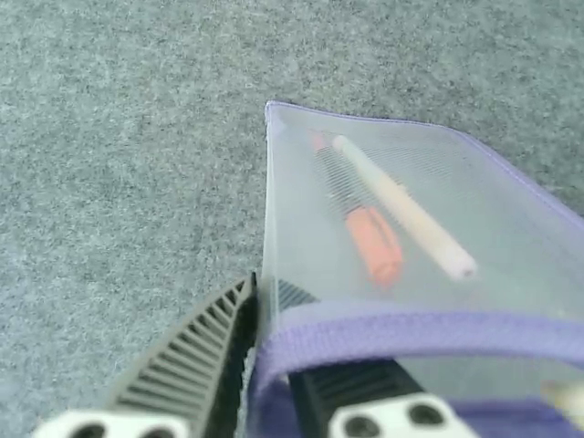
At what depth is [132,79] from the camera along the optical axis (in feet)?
0.903

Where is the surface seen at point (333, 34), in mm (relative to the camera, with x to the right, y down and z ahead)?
(30, -127, 284)

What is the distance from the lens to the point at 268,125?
273 millimetres

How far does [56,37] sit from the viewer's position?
27.7 centimetres

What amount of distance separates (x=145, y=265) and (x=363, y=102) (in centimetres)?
17.8

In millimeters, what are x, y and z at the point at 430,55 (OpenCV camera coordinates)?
(97, -113, 285)

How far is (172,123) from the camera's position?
27.2 centimetres

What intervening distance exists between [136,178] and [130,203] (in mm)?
17

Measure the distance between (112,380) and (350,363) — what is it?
21.4 centimetres

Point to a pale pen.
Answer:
[401,209]

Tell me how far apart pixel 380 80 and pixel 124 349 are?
0.241 metres

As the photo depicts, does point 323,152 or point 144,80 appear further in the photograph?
point 144,80

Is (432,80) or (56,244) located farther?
(432,80)

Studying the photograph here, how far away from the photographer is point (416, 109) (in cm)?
28.0

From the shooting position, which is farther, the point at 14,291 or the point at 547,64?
the point at 547,64

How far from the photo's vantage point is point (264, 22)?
283mm

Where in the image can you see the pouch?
(493,209)

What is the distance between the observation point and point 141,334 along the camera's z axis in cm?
25.6

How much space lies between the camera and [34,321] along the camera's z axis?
254mm

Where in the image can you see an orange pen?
(370, 241)
